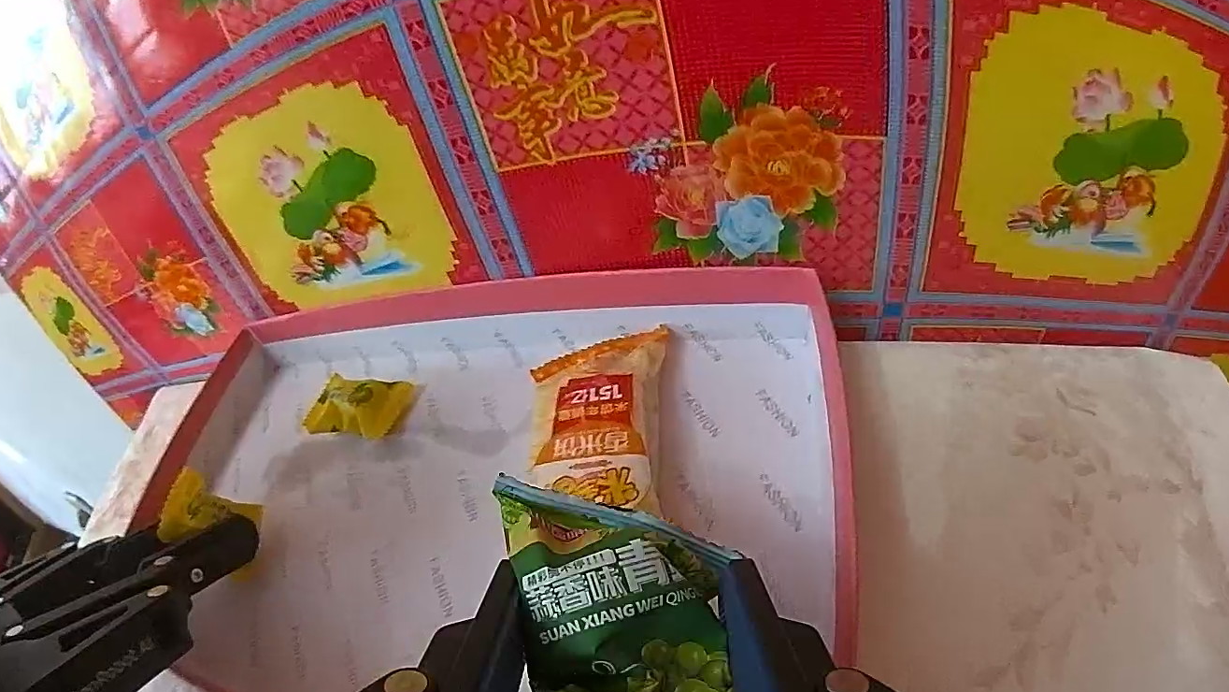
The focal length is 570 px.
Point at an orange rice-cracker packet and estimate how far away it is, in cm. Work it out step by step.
Position in the image: (594, 434)
Opposite edges: (535, 412), (658, 419)
Size in the image = sqrt((658 - 535)^2 + (419 - 412)^2) = 123 px
Real size ≈ 4.0 cm
Distance = focal length * real size / size in the image = 570 * 4.0 / 123 = 18.5 cm
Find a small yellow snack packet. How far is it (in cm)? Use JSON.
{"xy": [366, 404], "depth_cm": 21.3}
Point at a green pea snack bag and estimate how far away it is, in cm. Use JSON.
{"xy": [626, 641], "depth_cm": 10.4}
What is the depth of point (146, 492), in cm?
19.2
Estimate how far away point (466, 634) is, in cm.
9.0
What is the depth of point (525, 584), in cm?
10.7
